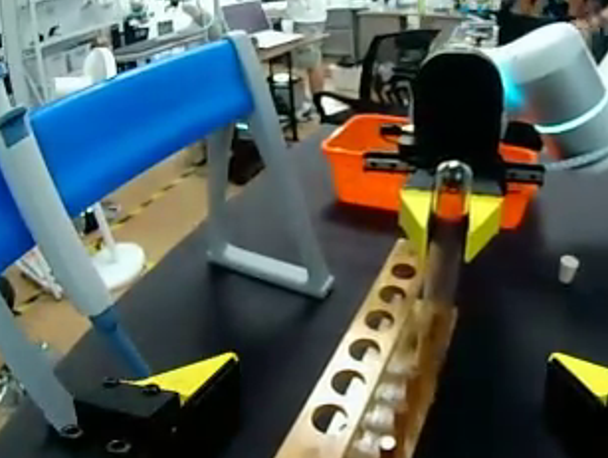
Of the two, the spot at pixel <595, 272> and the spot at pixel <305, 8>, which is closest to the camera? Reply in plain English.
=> the spot at pixel <595, 272>
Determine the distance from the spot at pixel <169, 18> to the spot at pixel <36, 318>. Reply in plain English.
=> They're about 2.70 m apart.
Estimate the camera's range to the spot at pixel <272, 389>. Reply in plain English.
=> About 0.36 m.
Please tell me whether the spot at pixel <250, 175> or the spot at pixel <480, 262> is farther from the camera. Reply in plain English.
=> My answer is the spot at pixel <250, 175>.
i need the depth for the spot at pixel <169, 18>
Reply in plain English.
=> Looks like 3.21 m.
